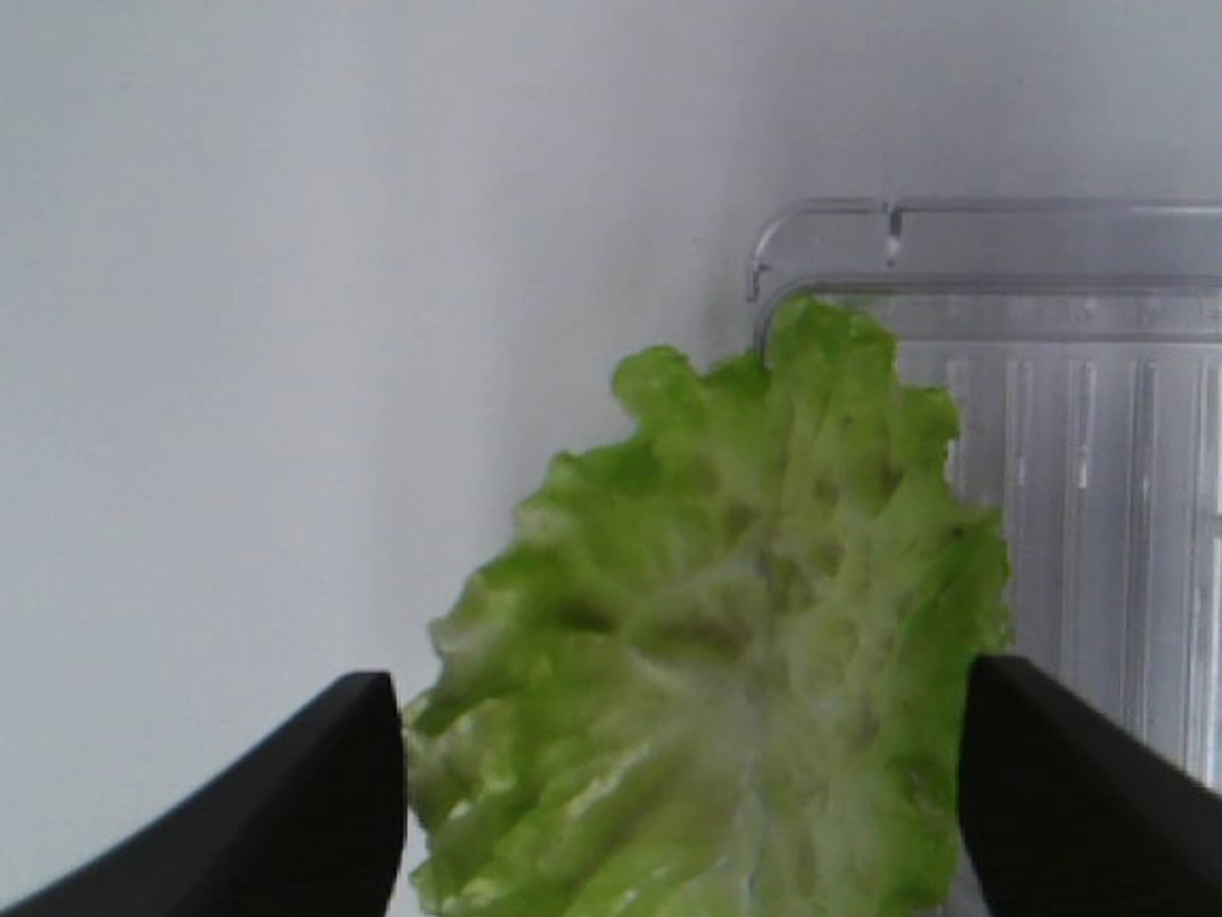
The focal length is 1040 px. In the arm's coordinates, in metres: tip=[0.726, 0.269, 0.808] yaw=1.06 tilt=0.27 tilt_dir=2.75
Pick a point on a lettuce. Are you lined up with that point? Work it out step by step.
Lettuce: at (682, 741)
Spot straight below the gripper: (676, 701)
Gap right in the picture ≈ 0.001 m
Gap up in the picture ≈ -0.005 m
Picture right, in the arm's axes = (cos(yaw), sin(yaw)) = (cos(1.06), sin(1.06)) = (0.489, 0.872)
Picture up, in the arm's axes = (-sin(yaw), cos(yaw)) = (-0.872, 0.489)
Move = gap right * picture right + gap up * picture up = 0.001 * (0.489, 0.872) + (-0.005) * (-0.872, 0.489) = (0.005, -0.002) m
Target = tip + move = (0.726, 0.269) + (0.005, -0.002) = (0.731, 0.267) m
Length of the move = sqrt(0.005^2 + (-0.002)^2) = 0.005 m
Lined up (within 0.02 m)? 0.005 < 0.02, so yes
